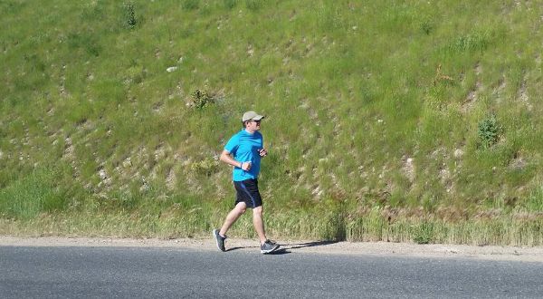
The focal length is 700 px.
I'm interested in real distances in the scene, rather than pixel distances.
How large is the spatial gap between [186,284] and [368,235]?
3282 mm

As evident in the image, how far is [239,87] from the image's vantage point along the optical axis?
15.8 meters

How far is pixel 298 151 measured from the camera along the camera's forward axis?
528 inches

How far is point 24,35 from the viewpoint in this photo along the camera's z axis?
20.8 m

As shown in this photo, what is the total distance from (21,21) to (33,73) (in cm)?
389

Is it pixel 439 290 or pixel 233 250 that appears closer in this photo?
pixel 439 290

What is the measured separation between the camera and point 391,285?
7031mm

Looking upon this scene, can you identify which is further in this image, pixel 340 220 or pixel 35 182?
pixel 35 182

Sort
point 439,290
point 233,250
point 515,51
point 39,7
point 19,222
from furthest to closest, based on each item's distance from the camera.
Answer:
1. point 39,7
2. point 515,51
3. point 19,222
4. point 233,250
5. point 439,290

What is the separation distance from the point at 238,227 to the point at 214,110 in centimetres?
524

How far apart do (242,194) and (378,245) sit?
1.97 m

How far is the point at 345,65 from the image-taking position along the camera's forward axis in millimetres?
15242

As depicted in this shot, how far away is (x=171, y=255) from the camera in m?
8.92

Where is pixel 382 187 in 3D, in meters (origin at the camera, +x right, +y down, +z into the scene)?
(1.92, 0.65, 12.13)

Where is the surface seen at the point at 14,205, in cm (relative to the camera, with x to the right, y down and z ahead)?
(-503, 109, 1365)

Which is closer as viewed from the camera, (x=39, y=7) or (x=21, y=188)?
(x=21, y=188)

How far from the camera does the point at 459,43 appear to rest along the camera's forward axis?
14.7 metres

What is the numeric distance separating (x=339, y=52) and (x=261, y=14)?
11.5ft

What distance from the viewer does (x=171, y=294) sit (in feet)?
22.7

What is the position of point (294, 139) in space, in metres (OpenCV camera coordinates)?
(0.46, -0.19, 13.81)

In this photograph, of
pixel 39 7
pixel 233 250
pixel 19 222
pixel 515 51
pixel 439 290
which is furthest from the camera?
pixel 39 7

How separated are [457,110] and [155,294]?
7991 millimetres

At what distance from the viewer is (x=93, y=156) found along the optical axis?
15203mm
